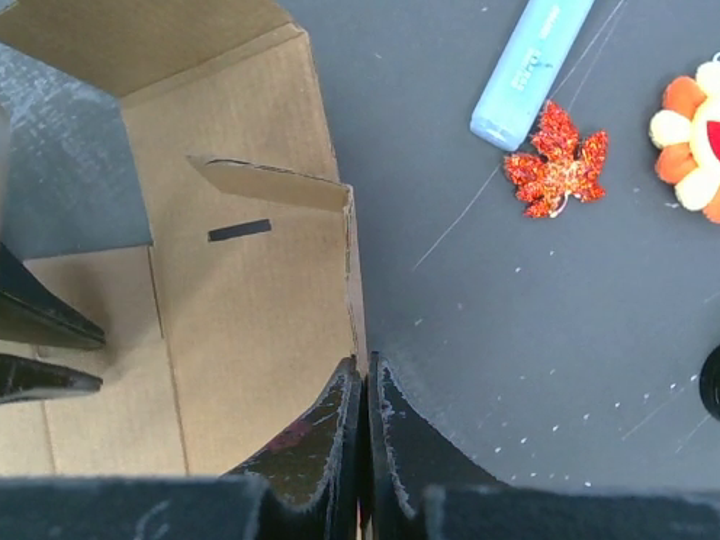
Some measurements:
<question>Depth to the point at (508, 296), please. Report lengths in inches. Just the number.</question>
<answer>9.4</answer>
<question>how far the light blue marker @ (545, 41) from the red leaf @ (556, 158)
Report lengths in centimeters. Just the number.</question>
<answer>4.6</answer>
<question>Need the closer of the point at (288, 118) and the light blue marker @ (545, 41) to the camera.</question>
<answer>point at (288, 118)</answer>
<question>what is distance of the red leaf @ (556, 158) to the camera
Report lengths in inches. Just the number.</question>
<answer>9.1</answer>
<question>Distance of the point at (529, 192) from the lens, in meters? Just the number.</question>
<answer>0.233</answer>
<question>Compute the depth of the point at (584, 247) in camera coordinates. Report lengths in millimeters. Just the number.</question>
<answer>242</answer>
